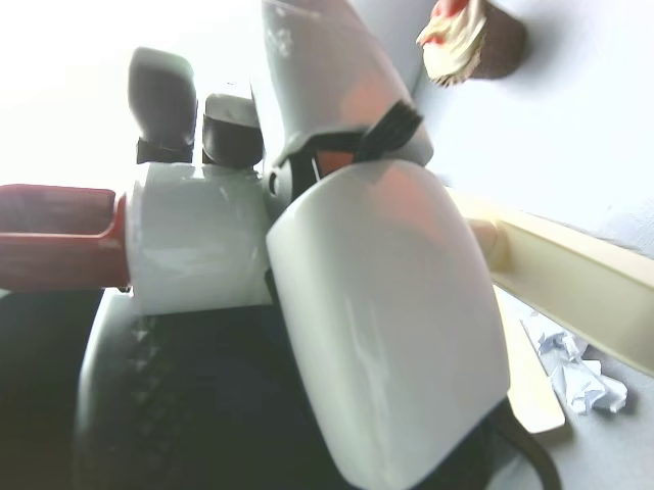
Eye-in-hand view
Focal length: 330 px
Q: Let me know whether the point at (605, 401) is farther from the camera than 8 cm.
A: Yes.
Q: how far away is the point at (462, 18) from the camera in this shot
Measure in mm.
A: Around 197 mm.
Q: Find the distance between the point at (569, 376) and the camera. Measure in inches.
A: Around 8.1 in.
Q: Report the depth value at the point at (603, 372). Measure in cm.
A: Around 19.3 cm.
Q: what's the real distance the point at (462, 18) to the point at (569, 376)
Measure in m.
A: Around 0.240 m.
